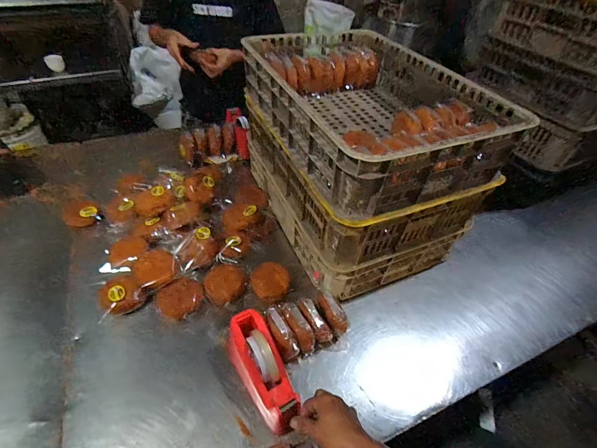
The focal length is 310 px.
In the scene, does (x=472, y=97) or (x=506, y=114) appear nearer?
(x=506, y=114)

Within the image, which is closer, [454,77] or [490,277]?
[454,77]

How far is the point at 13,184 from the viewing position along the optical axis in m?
0.87

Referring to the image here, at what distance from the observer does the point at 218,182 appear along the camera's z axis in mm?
1011

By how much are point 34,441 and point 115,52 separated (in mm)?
2398

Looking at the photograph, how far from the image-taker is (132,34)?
2283mm

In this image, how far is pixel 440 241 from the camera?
75.6cm

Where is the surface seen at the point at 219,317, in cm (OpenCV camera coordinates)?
(-17.3, 20.3, 67.9)

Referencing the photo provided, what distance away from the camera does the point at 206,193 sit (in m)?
0.89

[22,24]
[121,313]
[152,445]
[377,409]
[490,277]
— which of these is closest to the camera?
[152,445]

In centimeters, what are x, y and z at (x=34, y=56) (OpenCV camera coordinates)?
(-162.4, -102.7, 190.9)

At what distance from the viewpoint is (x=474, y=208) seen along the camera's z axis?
0.71 meters

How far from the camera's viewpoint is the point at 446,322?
720 millimetres

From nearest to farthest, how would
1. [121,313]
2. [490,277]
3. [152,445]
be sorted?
[152,445], [121,313], [490,277]

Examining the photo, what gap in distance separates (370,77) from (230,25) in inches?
24.97

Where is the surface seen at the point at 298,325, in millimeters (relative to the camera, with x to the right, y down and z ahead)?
(-1, 196, 600)

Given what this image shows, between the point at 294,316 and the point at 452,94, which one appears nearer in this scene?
the point at 294,316

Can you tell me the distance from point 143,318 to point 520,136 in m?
0.83

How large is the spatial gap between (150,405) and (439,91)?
91.8 centimetres

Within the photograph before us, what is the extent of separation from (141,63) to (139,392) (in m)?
2.22

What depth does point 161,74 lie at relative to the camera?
2153 mm

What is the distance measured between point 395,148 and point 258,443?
1.855 feet

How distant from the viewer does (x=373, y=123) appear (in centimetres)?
81.9
